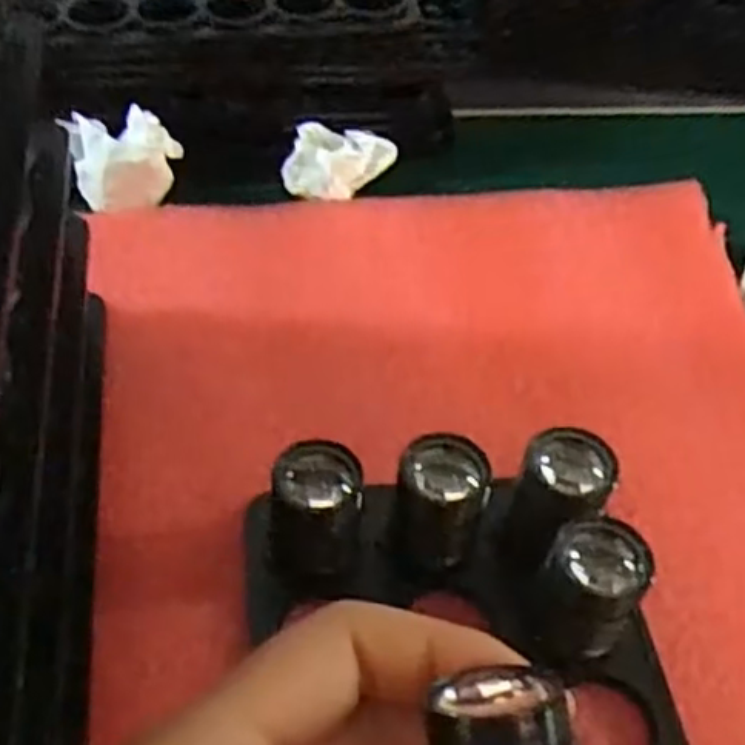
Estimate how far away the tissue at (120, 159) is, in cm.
34.5
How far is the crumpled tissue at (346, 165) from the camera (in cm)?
35.3
